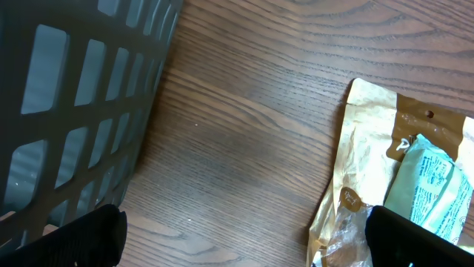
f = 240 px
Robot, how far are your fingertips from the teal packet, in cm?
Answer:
18.6
